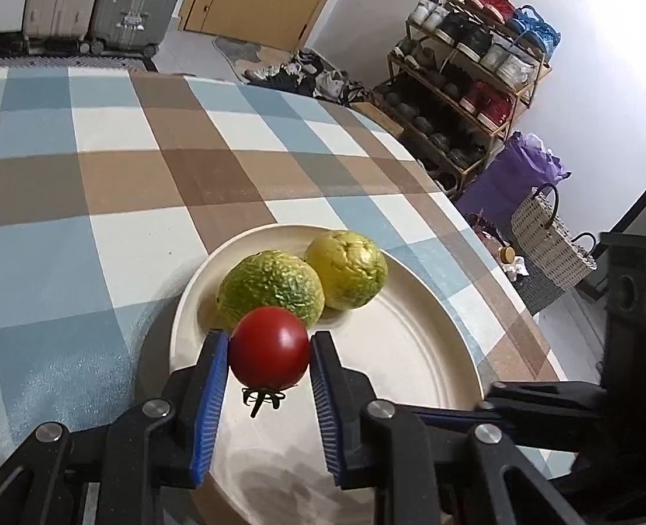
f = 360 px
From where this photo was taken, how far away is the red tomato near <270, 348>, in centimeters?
11.5 cm.
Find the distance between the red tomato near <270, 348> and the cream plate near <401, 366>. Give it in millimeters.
139 mm.
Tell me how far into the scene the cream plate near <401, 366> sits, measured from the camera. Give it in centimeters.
22.9 cm.
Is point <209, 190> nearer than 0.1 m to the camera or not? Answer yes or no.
No.
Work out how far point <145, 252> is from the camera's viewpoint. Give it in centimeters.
18.6 cm.
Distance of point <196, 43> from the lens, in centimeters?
164.3 cm.
